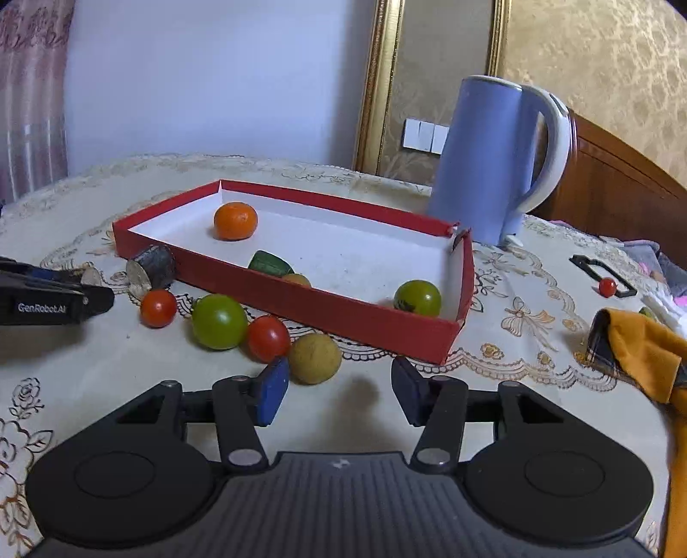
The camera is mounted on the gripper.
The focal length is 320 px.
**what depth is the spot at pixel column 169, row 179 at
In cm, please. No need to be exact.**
roughly 51 cm

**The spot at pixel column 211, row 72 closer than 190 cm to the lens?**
yes

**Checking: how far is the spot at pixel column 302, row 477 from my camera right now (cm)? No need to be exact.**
roughly 5 cm

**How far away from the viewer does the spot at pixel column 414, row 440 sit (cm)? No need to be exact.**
roughly 15 cm

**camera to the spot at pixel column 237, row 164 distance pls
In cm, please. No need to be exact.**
roughly 64 cm

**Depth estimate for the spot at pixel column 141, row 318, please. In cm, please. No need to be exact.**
roughly 20 cm

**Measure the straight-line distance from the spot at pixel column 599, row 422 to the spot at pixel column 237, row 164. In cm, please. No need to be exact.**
roughly 73 cm

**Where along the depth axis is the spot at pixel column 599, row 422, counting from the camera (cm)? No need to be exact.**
roughly 16 cm

